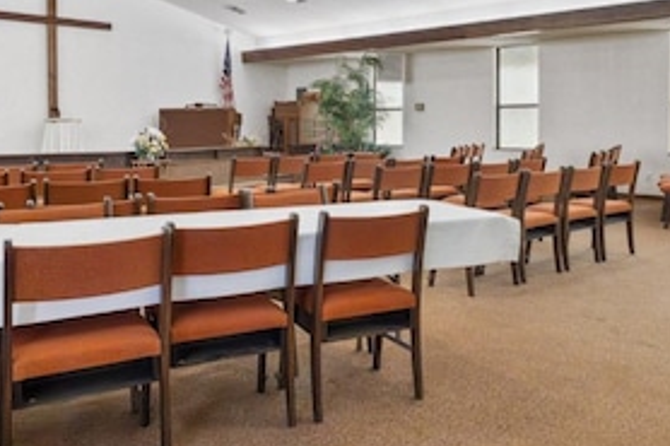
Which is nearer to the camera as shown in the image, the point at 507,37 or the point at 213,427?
the point at 213,427

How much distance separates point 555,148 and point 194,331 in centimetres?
980

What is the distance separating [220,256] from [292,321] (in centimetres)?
44

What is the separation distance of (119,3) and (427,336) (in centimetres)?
1066

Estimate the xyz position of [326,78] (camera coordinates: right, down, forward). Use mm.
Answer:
(-145, -3104, 15140)

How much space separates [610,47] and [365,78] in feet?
15.9

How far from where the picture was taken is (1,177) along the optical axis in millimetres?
5654

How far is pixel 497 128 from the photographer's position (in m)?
12.4

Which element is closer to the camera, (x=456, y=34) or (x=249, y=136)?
(x=456, y=34)

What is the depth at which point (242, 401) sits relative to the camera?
320 cm

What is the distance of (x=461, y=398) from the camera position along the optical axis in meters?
3.13

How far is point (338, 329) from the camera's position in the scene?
2971mm

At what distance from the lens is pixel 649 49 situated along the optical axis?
998 centimetres

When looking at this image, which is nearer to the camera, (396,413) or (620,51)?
(396,413)

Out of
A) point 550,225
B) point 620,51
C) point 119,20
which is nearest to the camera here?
point 550,225

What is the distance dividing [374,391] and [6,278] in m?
1.62

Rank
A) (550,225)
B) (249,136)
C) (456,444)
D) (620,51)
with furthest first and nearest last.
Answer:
(249,136) → (620,51) → (550,225) → (456,444)

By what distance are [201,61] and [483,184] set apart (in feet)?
33.6

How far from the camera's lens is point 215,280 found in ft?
8.71

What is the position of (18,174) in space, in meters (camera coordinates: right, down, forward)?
(-2.30, -0.39, 5.52)

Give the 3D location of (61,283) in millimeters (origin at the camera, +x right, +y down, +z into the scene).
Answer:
(-825, 168, 2332)

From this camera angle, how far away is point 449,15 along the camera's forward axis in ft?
37.6

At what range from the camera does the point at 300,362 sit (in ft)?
11.9
